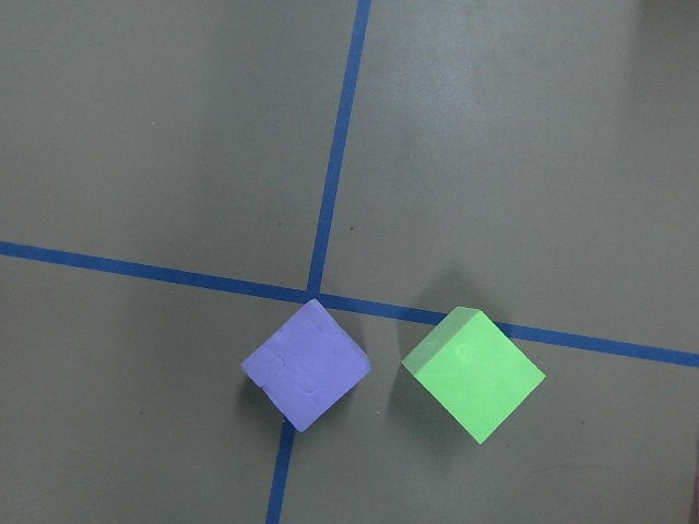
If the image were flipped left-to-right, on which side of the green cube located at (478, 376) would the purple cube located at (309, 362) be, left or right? right
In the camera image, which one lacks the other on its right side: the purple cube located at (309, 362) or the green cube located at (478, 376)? the green cube
